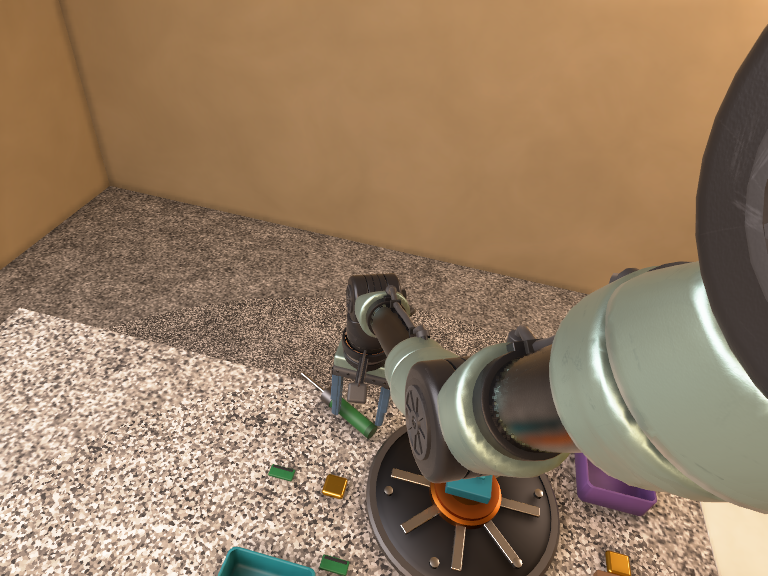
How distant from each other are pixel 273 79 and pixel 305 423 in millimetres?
1630

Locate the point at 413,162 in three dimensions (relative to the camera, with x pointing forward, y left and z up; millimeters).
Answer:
(2117, -122, 519)

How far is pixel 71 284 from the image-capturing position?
2025 millimetres

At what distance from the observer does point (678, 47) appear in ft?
5.429

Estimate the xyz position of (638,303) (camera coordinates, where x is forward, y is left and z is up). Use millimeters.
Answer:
(136, -67, -4)

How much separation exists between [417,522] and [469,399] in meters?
0.474

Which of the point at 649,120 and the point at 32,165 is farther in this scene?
the point at 32,165

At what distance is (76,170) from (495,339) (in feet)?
6.563

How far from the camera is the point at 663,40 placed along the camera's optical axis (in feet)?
5.420

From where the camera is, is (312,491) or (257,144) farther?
(257,144)

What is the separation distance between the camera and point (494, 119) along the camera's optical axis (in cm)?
193.2

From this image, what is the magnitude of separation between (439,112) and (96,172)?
65.56 inches

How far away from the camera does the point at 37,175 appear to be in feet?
6.932

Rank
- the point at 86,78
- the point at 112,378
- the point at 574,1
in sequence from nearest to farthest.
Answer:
the point at 112,378
the point at 574,1
the point at 86,78

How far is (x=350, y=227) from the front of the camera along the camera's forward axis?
7.866 feet

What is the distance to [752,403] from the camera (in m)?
0.106

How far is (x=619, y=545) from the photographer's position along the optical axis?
71.9 centimetres

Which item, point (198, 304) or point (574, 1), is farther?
point (198, 304)

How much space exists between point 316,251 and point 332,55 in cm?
83.5

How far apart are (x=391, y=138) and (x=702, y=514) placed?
167.1 cm

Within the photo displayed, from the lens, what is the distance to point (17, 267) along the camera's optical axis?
2062 millimetres

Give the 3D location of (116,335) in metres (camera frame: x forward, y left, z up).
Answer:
(0.901, 0.471, -0.084)

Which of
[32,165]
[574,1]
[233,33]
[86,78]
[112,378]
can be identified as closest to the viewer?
[112,378]
